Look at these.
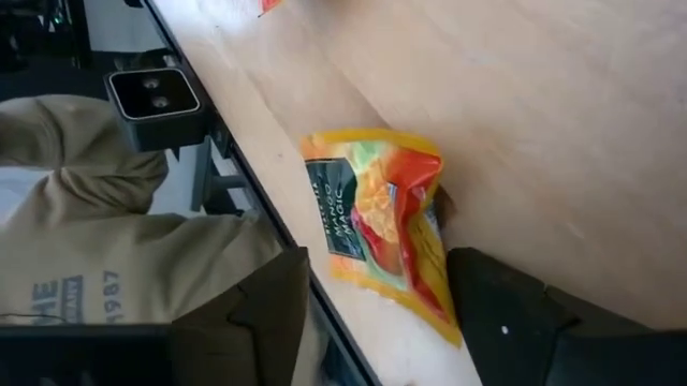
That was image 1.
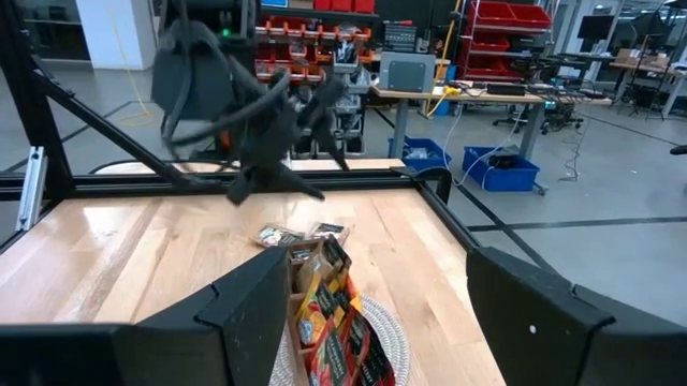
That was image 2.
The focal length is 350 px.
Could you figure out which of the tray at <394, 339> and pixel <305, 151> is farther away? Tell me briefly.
Probably pixel <305, 151>.
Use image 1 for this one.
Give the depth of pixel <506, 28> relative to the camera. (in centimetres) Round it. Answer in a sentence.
It's 7 centimetres away.
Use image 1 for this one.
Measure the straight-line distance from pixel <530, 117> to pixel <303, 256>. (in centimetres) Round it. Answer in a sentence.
My estimate is 6 centimetres.
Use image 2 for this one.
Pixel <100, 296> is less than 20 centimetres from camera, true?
nope
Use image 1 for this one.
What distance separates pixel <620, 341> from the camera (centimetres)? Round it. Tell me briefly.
5 centimetres, roughly.
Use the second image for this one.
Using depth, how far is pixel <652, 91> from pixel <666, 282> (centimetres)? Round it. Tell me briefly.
Looks like 447 centimetres.
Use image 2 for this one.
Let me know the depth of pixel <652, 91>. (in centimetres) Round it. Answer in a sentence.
I'd say 484 centimetres.
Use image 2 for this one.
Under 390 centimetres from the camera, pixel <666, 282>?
yep
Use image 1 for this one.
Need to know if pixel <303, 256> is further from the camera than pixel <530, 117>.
yep
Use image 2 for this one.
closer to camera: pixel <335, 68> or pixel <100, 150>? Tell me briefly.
Pixel <335, 68>, I think.
